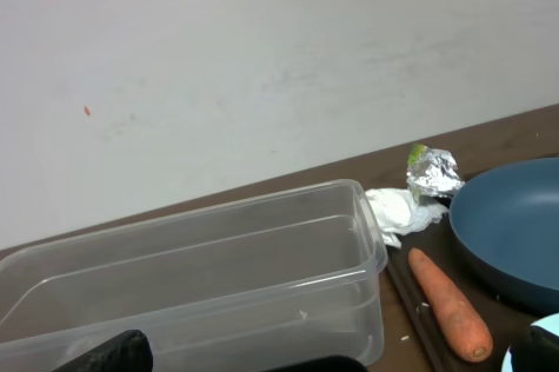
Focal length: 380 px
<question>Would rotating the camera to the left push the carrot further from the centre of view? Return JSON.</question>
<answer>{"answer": "yes"}</answer>
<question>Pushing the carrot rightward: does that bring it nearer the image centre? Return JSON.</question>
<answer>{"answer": "no"}</answer>
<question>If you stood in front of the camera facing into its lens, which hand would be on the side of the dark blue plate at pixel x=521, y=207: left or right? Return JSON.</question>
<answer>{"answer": "left"}</answer>
